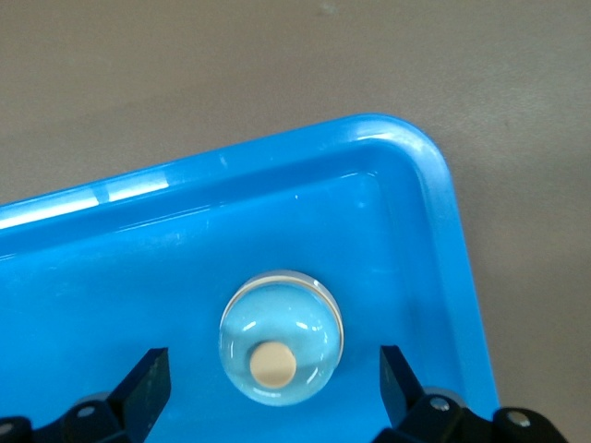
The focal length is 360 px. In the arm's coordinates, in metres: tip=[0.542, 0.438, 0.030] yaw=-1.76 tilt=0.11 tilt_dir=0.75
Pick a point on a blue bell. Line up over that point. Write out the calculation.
Blue bell: pixel (280, 349)
Spot straight below the gripper: (274, 352)
Gap right in the image ~ 0.004 m
Gap up in the image ~ 0.008 m
Image right, in the arm's axes = (cos(yaw), sin(yaw)) = (cos(-1.76), sin(-1.76)) = (-0.188, -0.982)
Image up, in the arm's axes = (-sin(yaw), cos(yaw)) = (0.982, -0.188)
Move = gap right * image right + gap up * image up = 0.004 * (-0.188, -0.982) + 0.008 * (0.982, -0.188) = (0.007, -0.005) m
Goal = tip + move = (0.542, 0.438) + (0.007, -0.005) = (0.549, 0.433) m
Length of the move = sqrt(0.007**2 + (-0.005)**2) = 0.009 m
Lined up before the move (within 0.02 m)? 0.009 < 0.02, so yes
